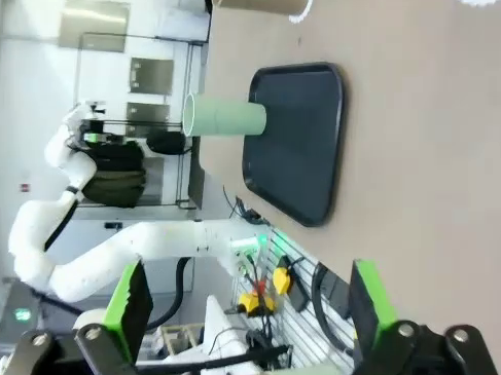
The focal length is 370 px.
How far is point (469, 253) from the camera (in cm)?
31.8
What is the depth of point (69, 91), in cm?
395.8
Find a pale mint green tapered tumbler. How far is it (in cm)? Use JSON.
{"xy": [209, 116], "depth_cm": 70.0}
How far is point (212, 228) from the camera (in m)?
1.075
